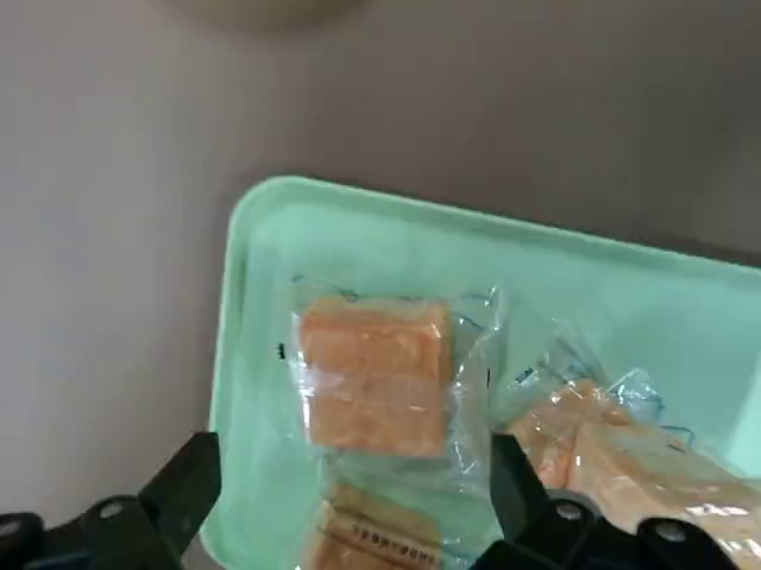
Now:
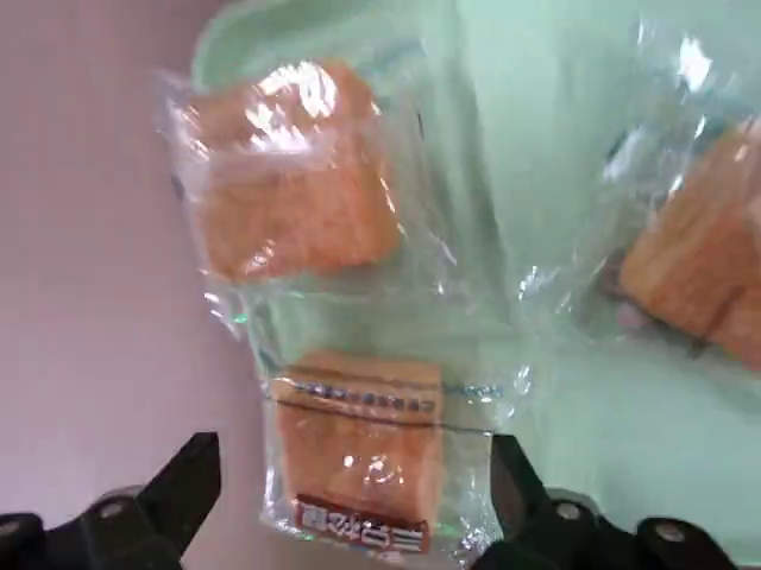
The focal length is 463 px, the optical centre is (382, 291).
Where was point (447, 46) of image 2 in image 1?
[438, 258]
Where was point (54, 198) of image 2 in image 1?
[5, 230]
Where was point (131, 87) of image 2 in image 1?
[145, 170]
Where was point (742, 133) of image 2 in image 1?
[593, 396]
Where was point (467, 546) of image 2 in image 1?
out of view
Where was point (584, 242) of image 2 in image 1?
[484, 412]
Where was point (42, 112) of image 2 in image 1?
[24, 147]
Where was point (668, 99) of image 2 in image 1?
[559, 343]
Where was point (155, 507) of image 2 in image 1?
on the gripper
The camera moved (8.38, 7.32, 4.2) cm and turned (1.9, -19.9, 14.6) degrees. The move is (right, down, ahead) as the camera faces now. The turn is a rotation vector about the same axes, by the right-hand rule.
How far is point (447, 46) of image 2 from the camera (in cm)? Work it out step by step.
Same point in image 1: (438, 258)
Lens distortion: small
Without the rotation = (438, 258) rotated by (-1.9, 19.9, -14.6) degrees = (604, 234)
Shift in y = 234 − 46 = 188 px
Pixels from centre = 234 − 291 = -57 px
Depth = (focal length × move down − pixels from centre × move ahead) ÷ shift = (463 × 7.32 − (-57) × 4.2) ÷ 188 = (3389.16 − (-239.4)) ÷ 188 = 3628.56 ÷ 188 = 19.3 cm
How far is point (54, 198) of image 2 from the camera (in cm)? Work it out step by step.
Same point in image 1: (5, 230)
Lens distortion: small
Without the rotation = (5, 230) rotated by (-1.9, 19.9, -14.6) degrees = (219, 316)
Shift in x = 219 − 54 = 165 px
Pixels from centre = 219 − 382 = -163 px
Depth = (focal length × move right − pixels from centre × move ahead) ÷ shift = (463 × 8.38 − (-163) × 4.2) ÷ 165 = (3879.94 − (-684.6)) ÷ 165 = 4564.54 ÷ 165 = 27.7 cm
